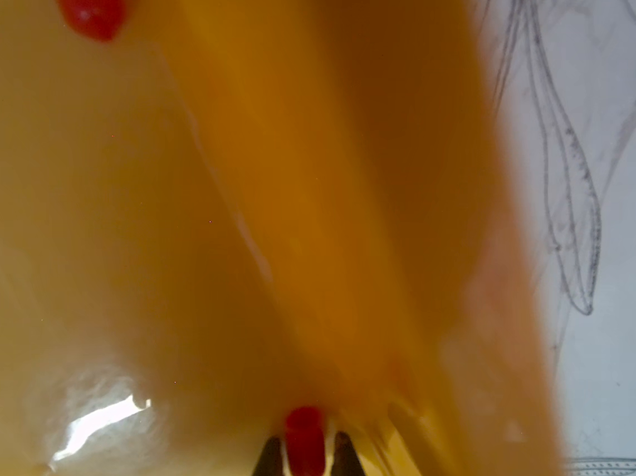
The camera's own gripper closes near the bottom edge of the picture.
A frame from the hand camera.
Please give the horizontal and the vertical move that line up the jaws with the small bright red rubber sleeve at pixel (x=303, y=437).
Shift it 0.1 cm left and 0.7 cm up.
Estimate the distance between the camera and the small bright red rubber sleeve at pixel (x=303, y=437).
Close to 9.2 cm.
